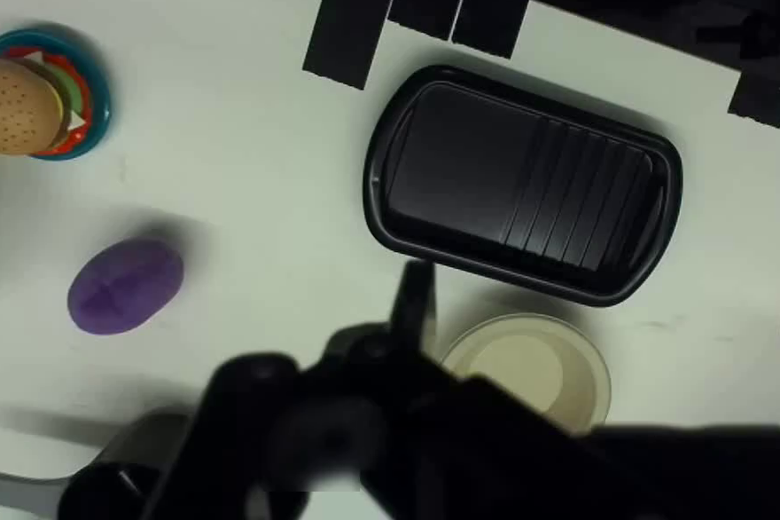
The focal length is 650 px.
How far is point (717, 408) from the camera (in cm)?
62.1
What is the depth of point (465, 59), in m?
0.523
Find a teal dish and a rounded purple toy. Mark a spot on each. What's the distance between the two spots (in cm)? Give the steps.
Teal dish: pixel (30, 37), depth: about 47.5 cm
Rounded purple toy: pixel (128, 281), depth: about 47.6 cm
Offset in the image plane: about 19.2 cm
Depth offset = 47.6 - 47.5 = 0.1 cm
Total distance = sqrt(offset in the image plane^2 + depth offset^2) = sqrt(19.2^2 + 0.1^2) = 19.2 cm
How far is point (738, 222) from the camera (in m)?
0.576
